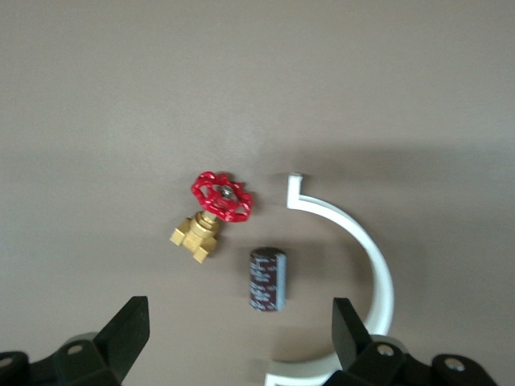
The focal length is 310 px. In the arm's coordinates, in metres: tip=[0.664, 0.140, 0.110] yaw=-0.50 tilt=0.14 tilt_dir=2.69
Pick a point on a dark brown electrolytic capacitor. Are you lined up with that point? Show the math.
Dark brown electrolytic capacitor: pixel (267, 278)
Going straight down, the gripper lands at: (262, 264)
Offset right in the picture ≈ 0.004 m
Offset up in the picture ≈ -0.011 m
Picture right, in the arm's axes = (cos(yaw), sin(yaw)) = (cos(-0.50), sin(-0.50)) = (0.878, -0.479)
Picture up, in the arm's axes = (-sin(yaw), cos(yaw)) = (0.479, 0.878)
Move = offset right × picture right + offset up × picture up = 0.004 × (0.878, -0.479) + (-0.011) × (0.479, 0.878) = (-0.002, -0.012) m
Goal = tip + move = (0.664, 0.140) + (-0.002, -0.012) = (0.662, 0.128) m
Length of the move = √((-0.002)² + (-0.012)²) = 0.012 m
Lined up (within 0.02 m)? 0.012 < 0.02, so yes
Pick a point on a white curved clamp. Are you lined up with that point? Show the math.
White curved clamp: pixel (379, 266)
Going straight down, the gripper lands at: (262, 264)
Offset right in the picture ≈ 0.091 m
Offset up in the picture ≈ -0.002 m
Picture right, in the arm's axes = (cos(yaw), sin(yaw)) = (cos(-0.50), sin(-0.50)) = (0.878, -0.479)
Picture up, in the arm's axes = (-sin(yaw), cos(yaw)) = (0.479, 0.878)
Move = offset right × picture right + offset up × picture up = 0.091 × (0.878, -0.479) + (-0.002) × (0.479, 0.878) = (0.079, -0.045) m
Goal = tip + move = (0.664, 0.140) + (0.079, -0.045) = (0.743, 0.095) m
Length of the move = √(0.079² + (-0.045)²) = 0.091 m
Lined up (within 0.02 m)? 0.091 ≥ 0.02, so no
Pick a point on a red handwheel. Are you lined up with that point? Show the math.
Red handwheel: pixel (214, 210)
Going straight down, the gripper lands at: (262, 264)
Offset right in the picture ≈ -0.031 m
Offset up in the picture ≈ 0.047 m
Picture right, in the arm's axes = (cos(yaw), sin(yaw)) = (cos(-0.50), sin(-0.50)) = (0.878, -0.479)
Picture up, in the arm's axes = (-sin(yaw), cos(yaw)) = (0.479, 0.878)
Move = offset right × picture right + offset up × picture up = -0.031 × (0.878, -0.479) + 0.047 × (0.479, 0.878) = (-0.005, 0.056) m
Goal = tip + move = (0.664, 0.140) + (-0.005, 0.056) = (0.659, 0.196) m
Length of the move = √((-0.005)² + 0.056²) = 0.056 m
Lined up (within 0.02 m)? 0.056 ≥ 0.02, so no
